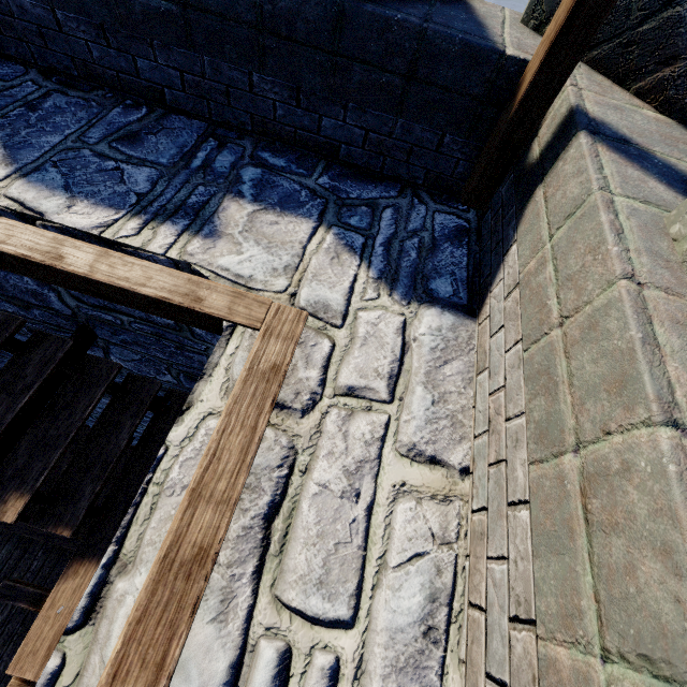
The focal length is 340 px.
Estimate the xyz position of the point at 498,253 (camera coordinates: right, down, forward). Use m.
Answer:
(1.03, -0.60, 2.28)

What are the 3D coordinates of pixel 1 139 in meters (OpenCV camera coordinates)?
(-2.40, -1.43, 2.41)

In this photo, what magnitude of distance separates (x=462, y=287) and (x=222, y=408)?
5.85 feet

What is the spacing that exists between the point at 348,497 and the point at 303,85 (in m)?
2.77

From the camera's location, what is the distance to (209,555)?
1.39m

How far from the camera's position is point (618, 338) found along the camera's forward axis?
1086mm

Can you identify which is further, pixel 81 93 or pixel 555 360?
pixel 81 93

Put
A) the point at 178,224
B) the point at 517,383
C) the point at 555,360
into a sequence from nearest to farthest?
the point at 555,360 < the point at 517,383 < the point at 178,224

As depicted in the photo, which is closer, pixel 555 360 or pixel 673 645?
pixel 673 645

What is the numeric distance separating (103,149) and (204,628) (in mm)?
3061

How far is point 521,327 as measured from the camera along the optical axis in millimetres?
1712

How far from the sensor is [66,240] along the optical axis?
6.66ft

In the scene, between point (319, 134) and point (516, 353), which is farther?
point (319, 134)

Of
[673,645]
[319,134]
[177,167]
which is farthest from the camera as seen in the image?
[319,134]

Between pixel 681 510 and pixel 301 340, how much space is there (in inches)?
64.5

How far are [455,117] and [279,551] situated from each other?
2.88 meters

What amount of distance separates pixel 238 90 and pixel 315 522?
3.04 meters

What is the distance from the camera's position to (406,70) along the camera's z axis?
228 cm

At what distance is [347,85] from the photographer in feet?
7.99

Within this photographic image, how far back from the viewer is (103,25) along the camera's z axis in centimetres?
250

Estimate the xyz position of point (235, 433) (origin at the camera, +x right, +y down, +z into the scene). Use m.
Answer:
(-0.52, 0.43, 1.64)

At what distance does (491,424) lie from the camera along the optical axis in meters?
1.72

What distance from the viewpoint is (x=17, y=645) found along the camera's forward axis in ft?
17.5
